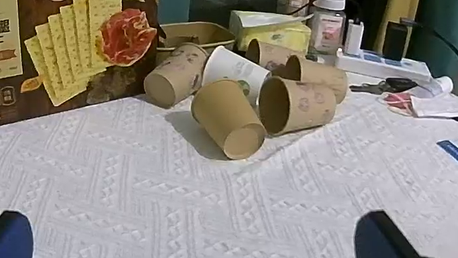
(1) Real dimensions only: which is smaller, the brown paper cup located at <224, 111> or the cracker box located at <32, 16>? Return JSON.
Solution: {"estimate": "brown paper cup"}
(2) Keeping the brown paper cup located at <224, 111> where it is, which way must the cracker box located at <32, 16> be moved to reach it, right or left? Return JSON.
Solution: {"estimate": "right"}
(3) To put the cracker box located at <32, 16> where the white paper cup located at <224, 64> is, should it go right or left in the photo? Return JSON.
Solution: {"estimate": "right"}
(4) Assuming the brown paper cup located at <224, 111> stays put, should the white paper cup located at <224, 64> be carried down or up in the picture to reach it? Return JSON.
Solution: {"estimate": "down"}
